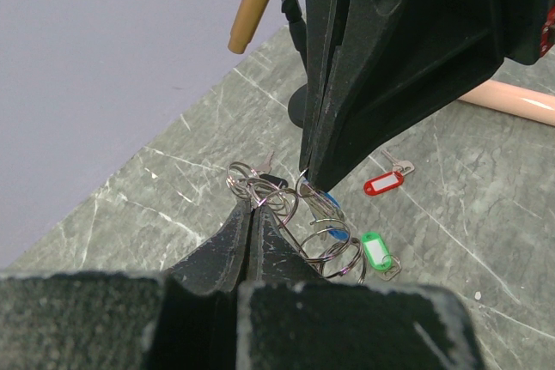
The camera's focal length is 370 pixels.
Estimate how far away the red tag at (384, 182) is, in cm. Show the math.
Actual size ≈ 4.9 cm
Opposite edges: (364, 191), (402, 175)
Size in the image = √((402 − 364)² + (191 − 175)²) = 41 px
Distance from the camera = focal length × actual size / size in the image = 370 × 4.9 / 41 = 44.2 cm
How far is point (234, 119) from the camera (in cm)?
64.9
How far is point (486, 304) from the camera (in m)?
0.333
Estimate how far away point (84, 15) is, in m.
0.552
